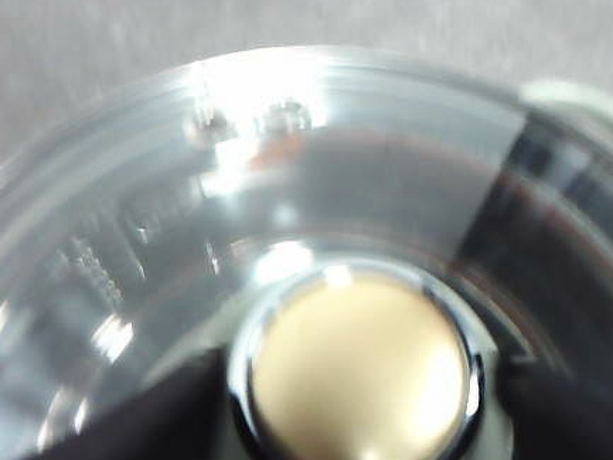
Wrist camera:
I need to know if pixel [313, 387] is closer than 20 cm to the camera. yes
